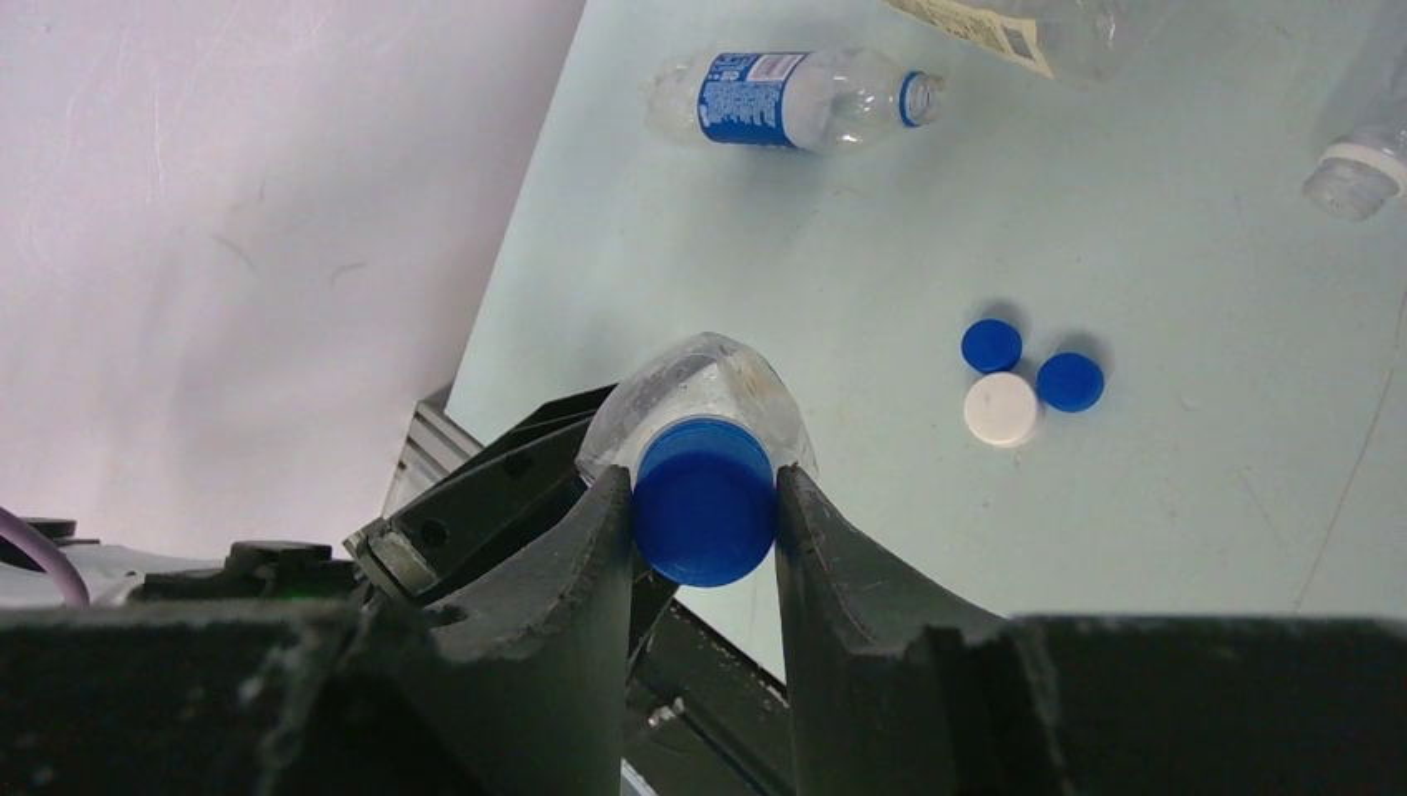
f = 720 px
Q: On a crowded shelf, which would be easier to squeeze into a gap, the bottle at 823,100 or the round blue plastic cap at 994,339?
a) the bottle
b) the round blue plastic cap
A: b)
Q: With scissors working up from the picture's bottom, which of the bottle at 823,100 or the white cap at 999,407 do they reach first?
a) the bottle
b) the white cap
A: b)
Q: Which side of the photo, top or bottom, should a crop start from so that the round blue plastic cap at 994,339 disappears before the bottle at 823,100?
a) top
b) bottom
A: b)
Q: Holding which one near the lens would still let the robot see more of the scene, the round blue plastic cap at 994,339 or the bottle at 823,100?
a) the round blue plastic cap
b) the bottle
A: a)
